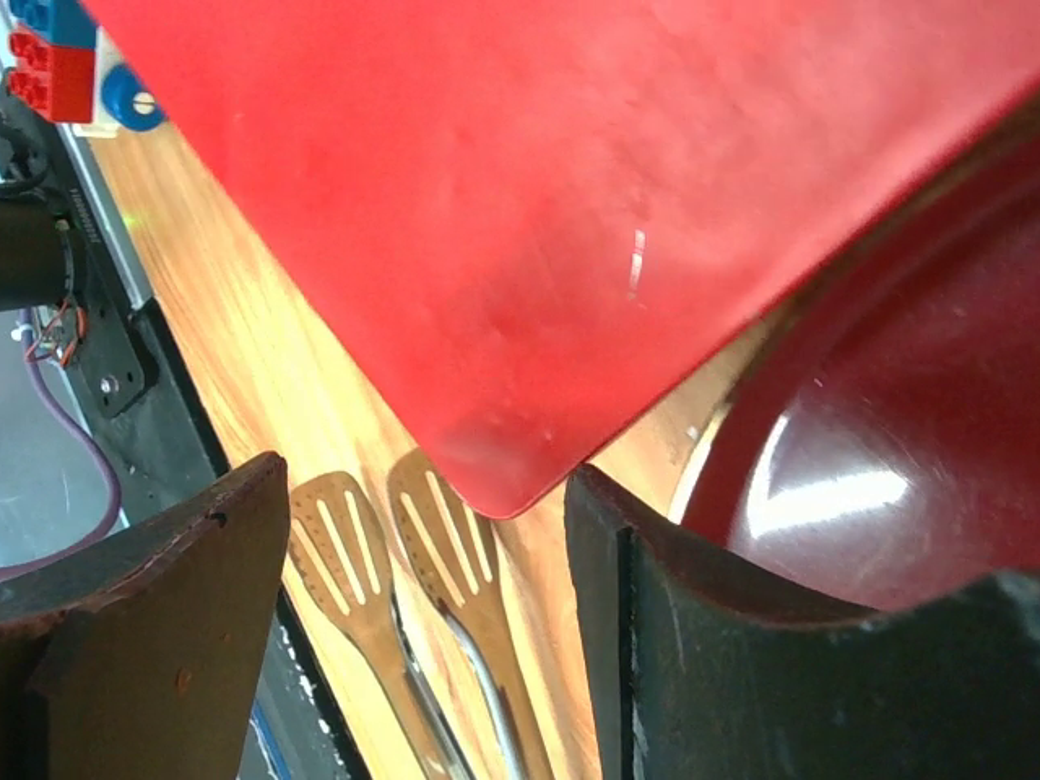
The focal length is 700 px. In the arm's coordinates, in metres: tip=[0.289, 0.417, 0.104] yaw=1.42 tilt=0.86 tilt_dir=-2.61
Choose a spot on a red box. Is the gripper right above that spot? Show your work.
Red box: pixel (51, 82)
Going straight down, the gripper lands at: (473, 447)
Gap right in the picture ≈ -0.233 m
Gap up in the picture ≈ 0.108 m
Picture right, in the arm's axes = (cos(yaw), sin(yaw)) = (cos(1.42), sin(1.42)) = (0.150, 0.989)
Picture up, in the arm's axes = (-sin(yaw), cos(yaw)) = (-0.989, 0.150)
Move = gap right × picture right + gap up × picture up = -0.233 × (0.150, 0.989) + 0.108 × (-0.989, 0.150) = (-0.142, -0.214) m
Goal = tip + move = (0.289, 0.417) + (-0.142, -0.214) = (0.147, 0.203) m
Length of the move = √((-0.142)² + (-0.214)²) = 0.257 m
Lined up (within 0.02 m)? 0.257 ≥ 0.02, so no
